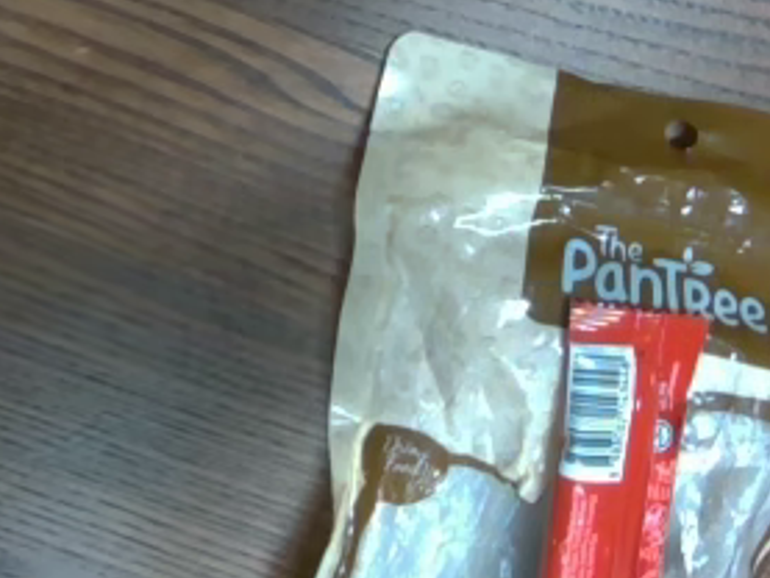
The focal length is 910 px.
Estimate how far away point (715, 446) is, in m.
0.224
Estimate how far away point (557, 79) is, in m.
0.233
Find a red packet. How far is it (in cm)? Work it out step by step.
Location: (629, 348)
Edges: (558, 479), (672, 493)
Size in the image = √((672 - 558)² + (493 - 479)²) = 115 px
True size ≈ 2.8 cm
Depth = focal length · true size / size in the image = 910 · 2.8 / 115 = 22.2 cm
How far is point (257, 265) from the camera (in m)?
0.239
